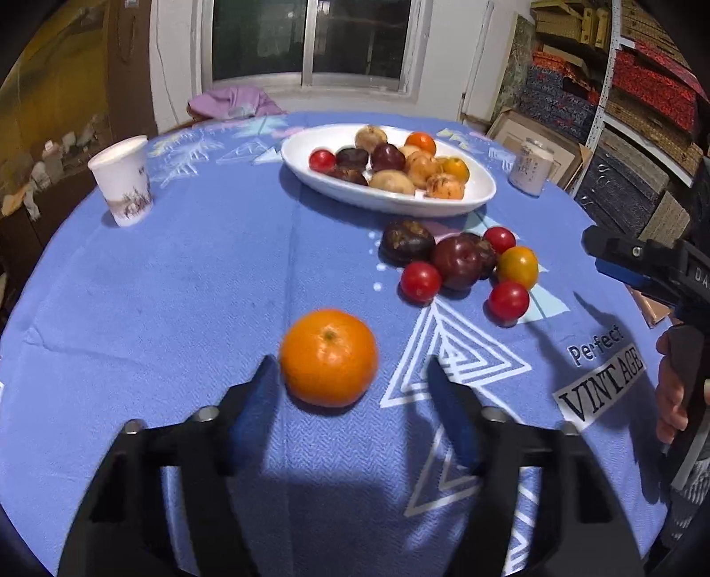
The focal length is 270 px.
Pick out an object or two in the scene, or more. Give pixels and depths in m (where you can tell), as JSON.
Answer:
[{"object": "drink can", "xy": [530, 166], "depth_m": 0.332}, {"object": "white paper cup", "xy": [123, 179]}, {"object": "orange mandarin", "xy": [328, 357], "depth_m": 0.110}, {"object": "white oval plate", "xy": [481, 195]}]

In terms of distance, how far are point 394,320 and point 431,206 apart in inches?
4.12

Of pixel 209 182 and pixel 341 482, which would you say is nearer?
pixel 341 482

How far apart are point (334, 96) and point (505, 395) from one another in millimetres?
1454

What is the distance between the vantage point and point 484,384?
0.144 meters

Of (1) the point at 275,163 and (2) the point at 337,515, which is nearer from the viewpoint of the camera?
(2) the point at 337,515

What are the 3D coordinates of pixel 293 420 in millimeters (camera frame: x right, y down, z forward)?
(-29, 63, 124)

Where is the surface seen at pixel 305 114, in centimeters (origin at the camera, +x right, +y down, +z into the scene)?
(-9.7, -38.3, 49.3)

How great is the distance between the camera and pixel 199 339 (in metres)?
0.147

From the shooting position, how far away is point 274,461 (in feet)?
0.352

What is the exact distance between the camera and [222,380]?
0.432 feet

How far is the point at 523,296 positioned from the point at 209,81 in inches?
63.63

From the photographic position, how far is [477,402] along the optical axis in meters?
0.076

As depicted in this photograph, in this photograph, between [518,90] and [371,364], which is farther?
[518,90]

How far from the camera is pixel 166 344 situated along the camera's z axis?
0.140m

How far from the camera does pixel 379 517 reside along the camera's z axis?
9.3 centimetres

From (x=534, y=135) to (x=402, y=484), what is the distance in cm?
156.4

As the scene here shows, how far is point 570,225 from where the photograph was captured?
1.038ft
